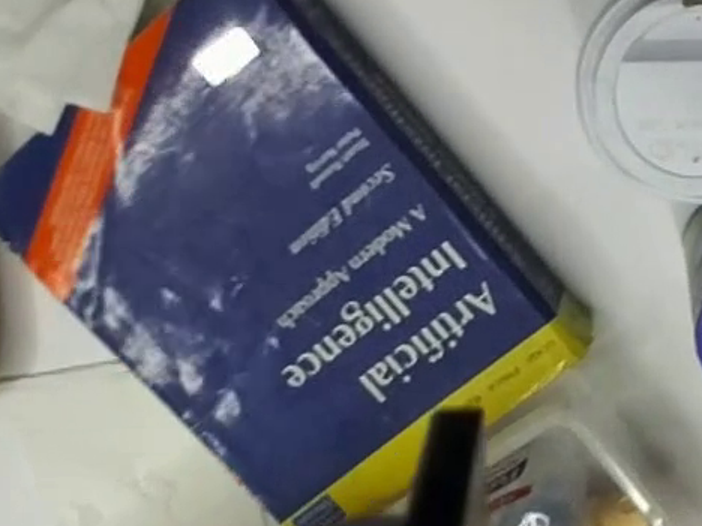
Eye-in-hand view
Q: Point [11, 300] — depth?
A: 0.626 m.
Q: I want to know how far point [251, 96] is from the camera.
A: 0.515 m.
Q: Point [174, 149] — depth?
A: 0.532 m.
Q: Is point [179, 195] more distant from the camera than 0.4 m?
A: Yep.
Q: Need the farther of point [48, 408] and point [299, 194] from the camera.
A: Point [48, 408].
